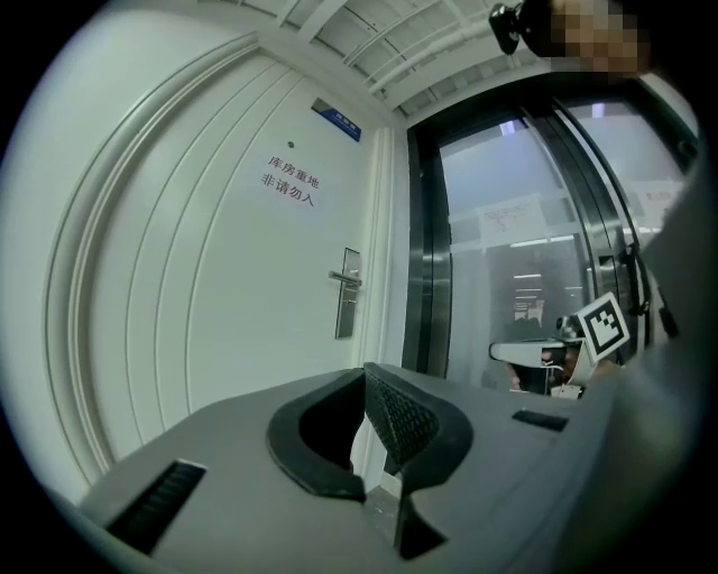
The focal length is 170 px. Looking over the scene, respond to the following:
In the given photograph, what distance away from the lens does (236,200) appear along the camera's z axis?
380 mm

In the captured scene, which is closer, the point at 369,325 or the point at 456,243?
the point at 369,325

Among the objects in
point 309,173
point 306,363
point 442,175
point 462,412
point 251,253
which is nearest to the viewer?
point 462,412

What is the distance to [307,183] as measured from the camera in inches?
21.32

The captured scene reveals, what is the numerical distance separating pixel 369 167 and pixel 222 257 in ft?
2.627

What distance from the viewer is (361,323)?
2.102 ft

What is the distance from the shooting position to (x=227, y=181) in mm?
358

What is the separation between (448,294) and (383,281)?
0.399 meters

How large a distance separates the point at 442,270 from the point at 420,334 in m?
0.376

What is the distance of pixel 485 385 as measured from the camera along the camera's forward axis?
2.051ft

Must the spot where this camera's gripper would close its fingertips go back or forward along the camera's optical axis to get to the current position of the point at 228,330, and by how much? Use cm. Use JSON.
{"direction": "forward", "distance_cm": 24.7}

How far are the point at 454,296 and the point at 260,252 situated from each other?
88.4cm

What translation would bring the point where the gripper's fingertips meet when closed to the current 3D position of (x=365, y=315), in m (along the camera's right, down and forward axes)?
(0.002, 0.065, 0.540)

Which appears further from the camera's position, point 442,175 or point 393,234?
point 442,175

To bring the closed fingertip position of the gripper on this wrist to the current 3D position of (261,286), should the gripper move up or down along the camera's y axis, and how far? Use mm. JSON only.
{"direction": "up", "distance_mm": 50}

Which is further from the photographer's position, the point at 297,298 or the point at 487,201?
the point at 487,201

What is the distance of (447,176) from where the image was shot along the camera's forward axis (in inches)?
38.28

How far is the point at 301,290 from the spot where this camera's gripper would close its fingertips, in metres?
0.449

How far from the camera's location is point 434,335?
2.774ft

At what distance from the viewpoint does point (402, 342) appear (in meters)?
0.816

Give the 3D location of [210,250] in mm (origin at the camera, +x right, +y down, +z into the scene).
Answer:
(-385, -88, 338)

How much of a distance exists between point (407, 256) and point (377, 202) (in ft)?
1.088

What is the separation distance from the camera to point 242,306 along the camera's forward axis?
0.389 meters

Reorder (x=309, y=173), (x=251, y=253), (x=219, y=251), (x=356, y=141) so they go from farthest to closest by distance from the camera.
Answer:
(x=356, y=141)
(x=309, y=173)
(x=251, y=253)
(x=219, y=251)

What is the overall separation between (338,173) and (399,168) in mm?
542

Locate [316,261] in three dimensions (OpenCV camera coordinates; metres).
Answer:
(-0.154, -0.080, 0.555)

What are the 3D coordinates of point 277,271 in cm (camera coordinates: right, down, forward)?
(-24.8, -3.9, 46.2)
